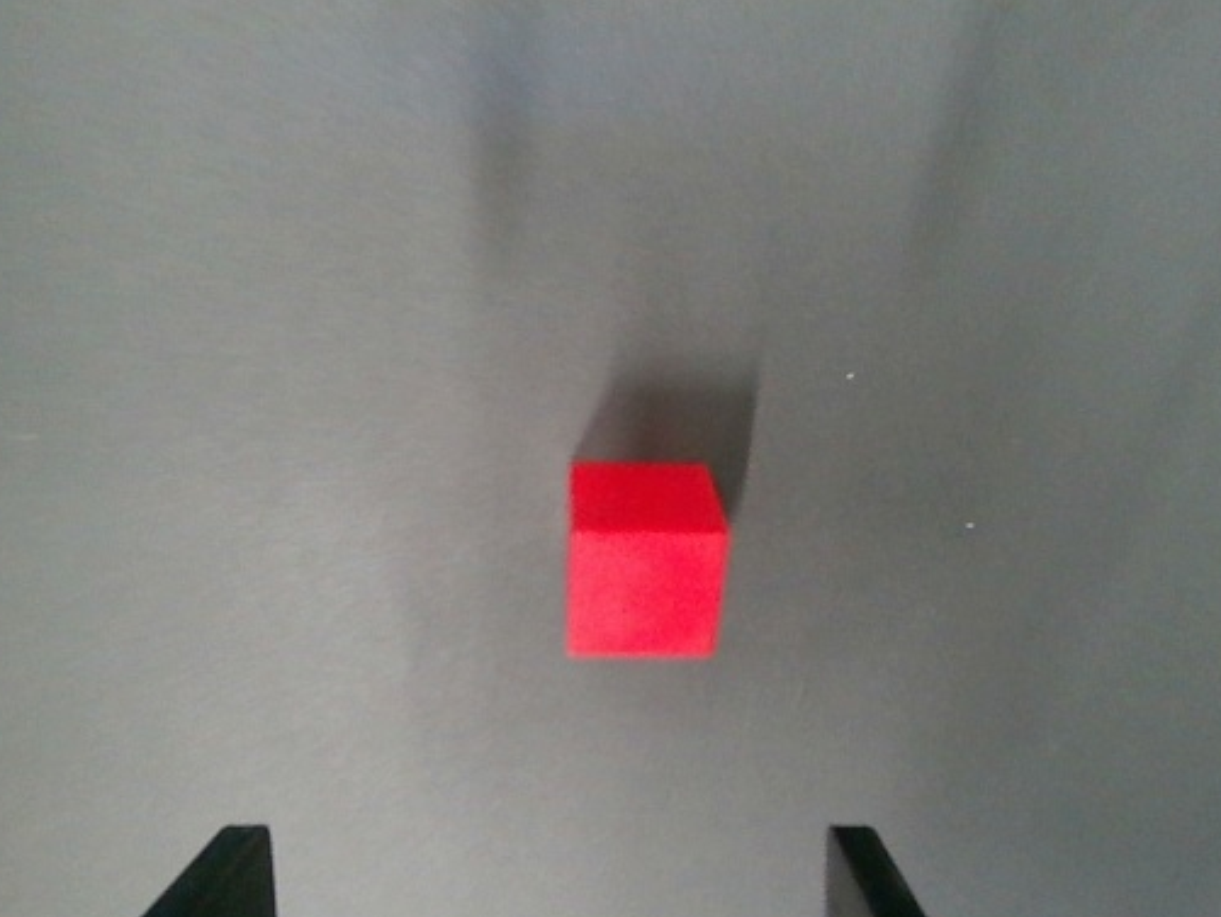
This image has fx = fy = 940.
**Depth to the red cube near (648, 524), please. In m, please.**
roughly 0.216 meters

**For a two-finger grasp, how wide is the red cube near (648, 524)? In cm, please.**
roughly 3.6 centimeters

